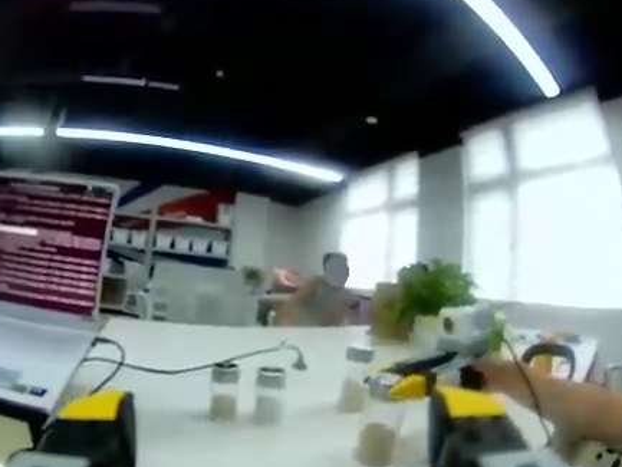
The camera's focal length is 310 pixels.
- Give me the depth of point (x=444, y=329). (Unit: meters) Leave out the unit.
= 0.382
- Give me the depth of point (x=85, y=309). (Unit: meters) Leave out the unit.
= 0.347
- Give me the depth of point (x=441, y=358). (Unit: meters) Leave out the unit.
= 0.352
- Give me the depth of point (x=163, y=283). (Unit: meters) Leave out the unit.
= 1.532
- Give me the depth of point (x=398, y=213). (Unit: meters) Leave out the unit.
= 3.754
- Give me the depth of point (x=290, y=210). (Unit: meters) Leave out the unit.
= 6.139
